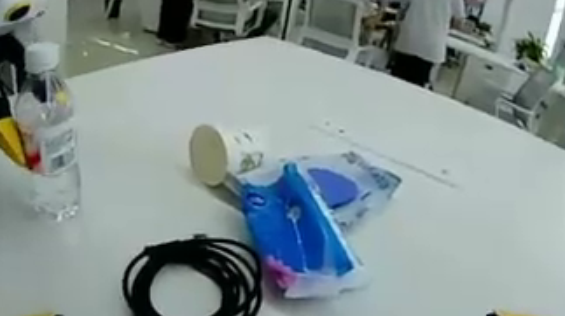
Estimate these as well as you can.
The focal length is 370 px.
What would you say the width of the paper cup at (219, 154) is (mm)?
Roughly 56 mm.
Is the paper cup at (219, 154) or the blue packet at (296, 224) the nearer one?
The blue packet is nearer.
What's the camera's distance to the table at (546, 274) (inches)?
Roughly 15.0 in.
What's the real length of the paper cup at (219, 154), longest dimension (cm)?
Looks like 9.5 cm.
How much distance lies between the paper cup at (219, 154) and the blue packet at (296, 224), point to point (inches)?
4.9 in
